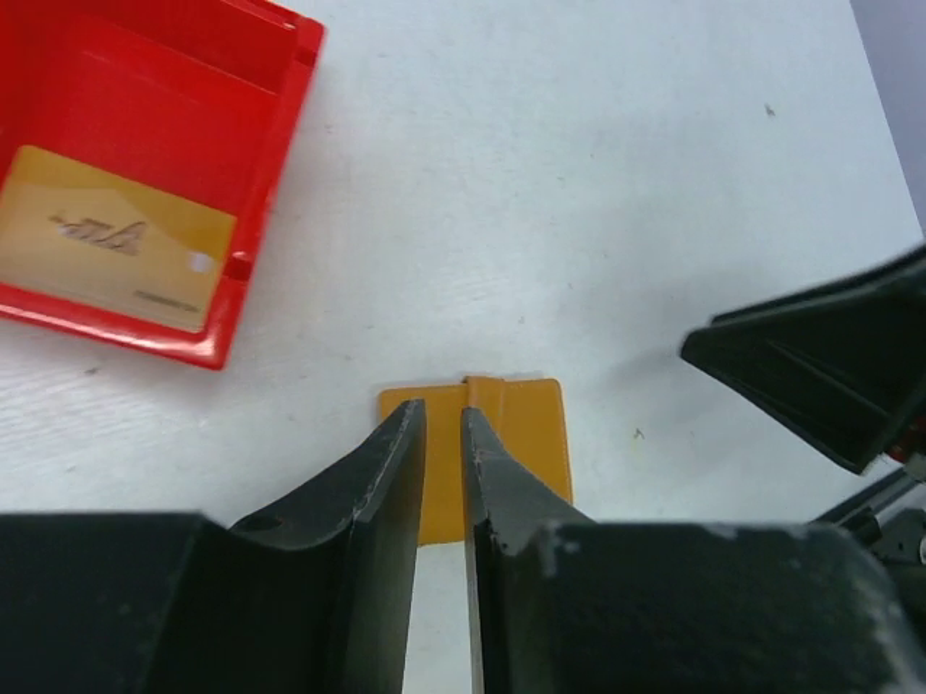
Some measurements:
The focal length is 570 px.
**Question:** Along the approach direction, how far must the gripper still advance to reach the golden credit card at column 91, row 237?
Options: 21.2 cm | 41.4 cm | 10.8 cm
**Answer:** 10.8 cm

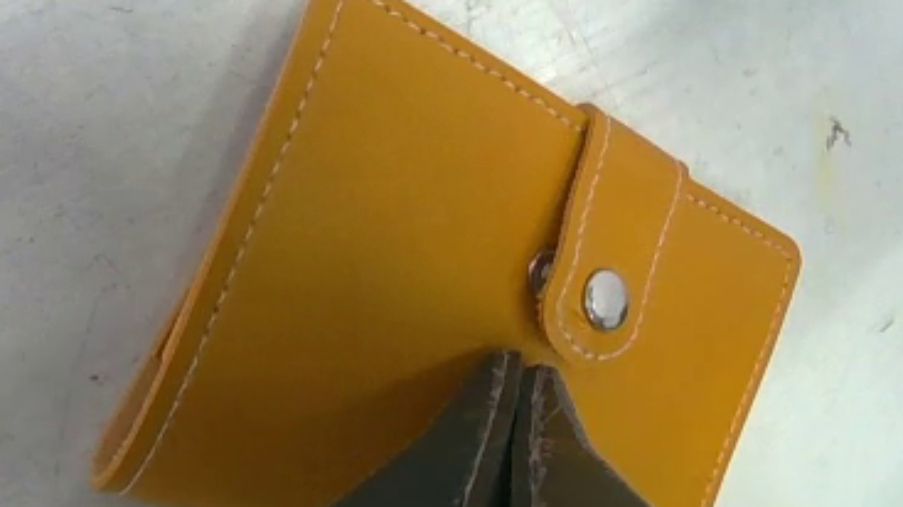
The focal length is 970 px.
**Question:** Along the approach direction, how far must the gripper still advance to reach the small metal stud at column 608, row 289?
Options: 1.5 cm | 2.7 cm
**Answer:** 1.5 cm

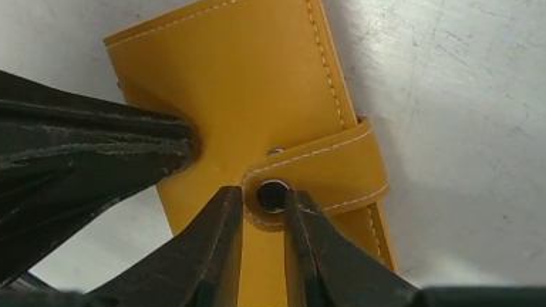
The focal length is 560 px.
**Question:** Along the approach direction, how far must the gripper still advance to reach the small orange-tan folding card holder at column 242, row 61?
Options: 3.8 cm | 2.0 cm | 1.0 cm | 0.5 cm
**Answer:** 3.8 cm

